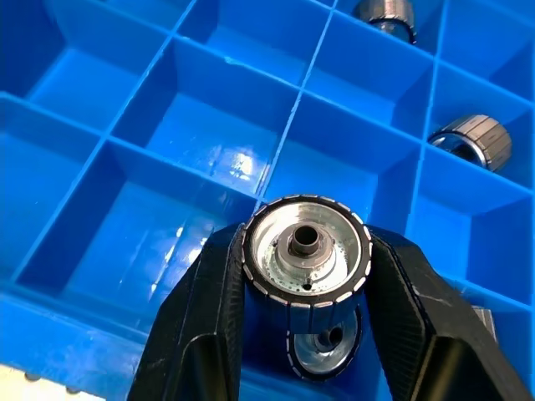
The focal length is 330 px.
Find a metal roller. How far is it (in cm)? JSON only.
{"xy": [307, 246], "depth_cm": 7.9}
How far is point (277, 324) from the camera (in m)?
0.086
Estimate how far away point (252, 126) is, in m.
0.162
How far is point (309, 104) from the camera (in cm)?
13.7
